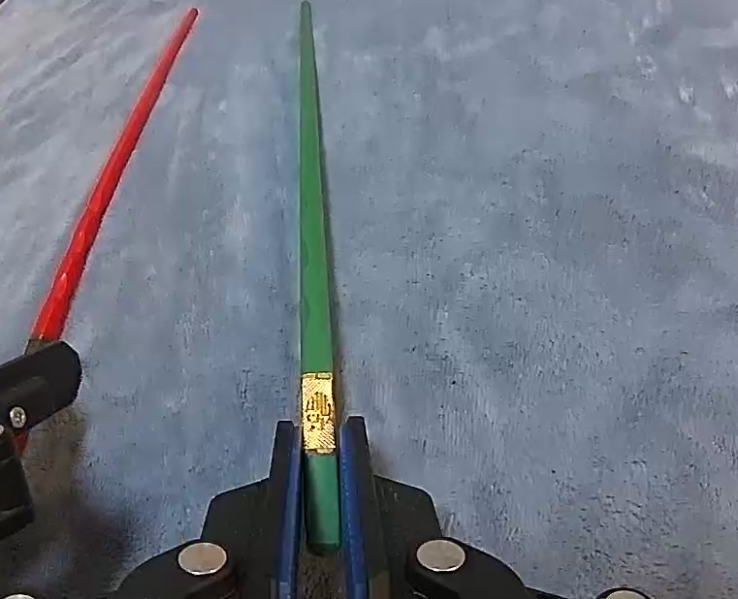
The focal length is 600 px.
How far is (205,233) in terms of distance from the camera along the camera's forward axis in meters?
0.181

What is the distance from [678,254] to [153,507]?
0.479 ft

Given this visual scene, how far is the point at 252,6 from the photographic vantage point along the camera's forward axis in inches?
10.65

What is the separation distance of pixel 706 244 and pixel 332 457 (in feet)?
0.361

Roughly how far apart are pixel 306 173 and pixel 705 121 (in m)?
0.130

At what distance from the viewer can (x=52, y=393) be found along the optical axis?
0.456 feet

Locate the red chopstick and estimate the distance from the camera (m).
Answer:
(103, 194), 0.200 m

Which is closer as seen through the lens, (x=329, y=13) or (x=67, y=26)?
(x=329, y=13)

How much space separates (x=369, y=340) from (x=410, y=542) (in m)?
0.071

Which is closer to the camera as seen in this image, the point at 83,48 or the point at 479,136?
the point at 479,136

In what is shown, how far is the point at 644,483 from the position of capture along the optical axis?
0.113 meters

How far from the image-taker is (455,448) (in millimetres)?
127

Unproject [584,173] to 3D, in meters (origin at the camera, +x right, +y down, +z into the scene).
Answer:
(0.063, -0.036, 0.164)

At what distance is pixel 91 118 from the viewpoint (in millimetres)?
241

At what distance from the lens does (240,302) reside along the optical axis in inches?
6.41

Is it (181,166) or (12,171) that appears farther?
(12,171)

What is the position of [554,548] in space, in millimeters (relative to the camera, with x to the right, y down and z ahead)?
(38, 50, 110)

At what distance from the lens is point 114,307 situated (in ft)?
0.560

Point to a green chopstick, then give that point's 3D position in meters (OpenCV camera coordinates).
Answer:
[313,222], at (-0.015, -0.021, 0.164)
